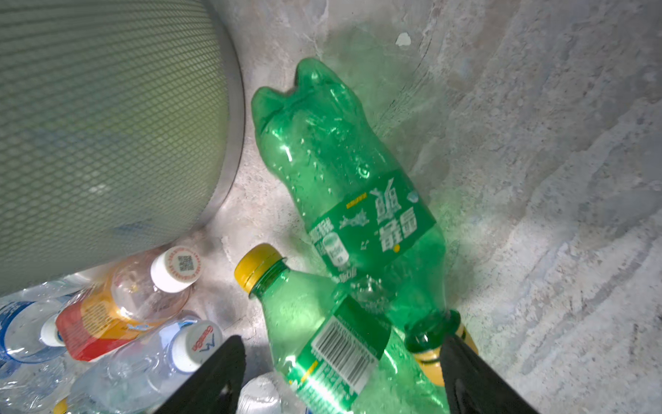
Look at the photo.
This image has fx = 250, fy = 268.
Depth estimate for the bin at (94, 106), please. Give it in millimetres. Depth: 102 mm.
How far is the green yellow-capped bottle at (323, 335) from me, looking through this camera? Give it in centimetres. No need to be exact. Roughly 12 cm from the viewpoint.
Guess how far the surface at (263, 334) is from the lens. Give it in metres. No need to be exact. Its depth is about 0.21 m.
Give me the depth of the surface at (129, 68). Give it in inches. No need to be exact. Depth: 4 in.
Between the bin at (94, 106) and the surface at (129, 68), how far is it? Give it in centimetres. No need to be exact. My estimate is 2 cm.
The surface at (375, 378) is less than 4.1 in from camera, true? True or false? false
